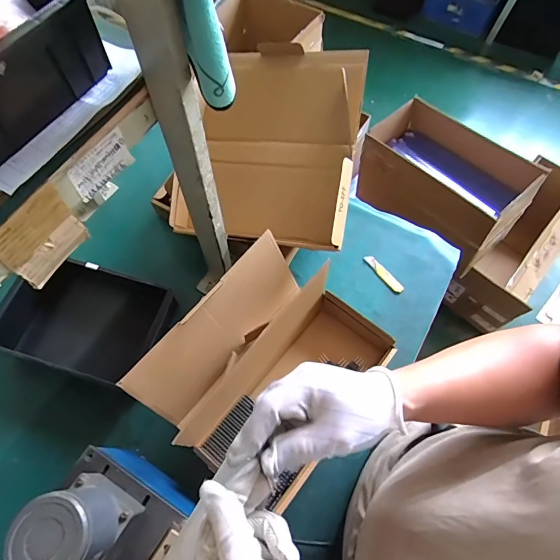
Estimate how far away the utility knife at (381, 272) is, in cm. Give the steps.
Edge pixels: (366, 256), (401, 293)
Actual span across the line of sight ≈ 11.0 cm
Apparent span = √((401 - 366)² + (293 - 256)²) = 51 px
Focal length ≈ 380 px
Distance from the camera = focal length × actual span / apparent span = 380 × 11.0 / 51 = 82.0 cm
